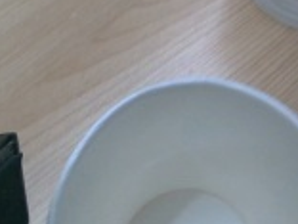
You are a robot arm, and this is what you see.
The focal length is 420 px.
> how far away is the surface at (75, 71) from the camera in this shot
201 mm
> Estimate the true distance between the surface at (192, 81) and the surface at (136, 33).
105 mm
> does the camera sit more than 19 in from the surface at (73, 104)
no
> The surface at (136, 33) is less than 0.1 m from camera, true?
no
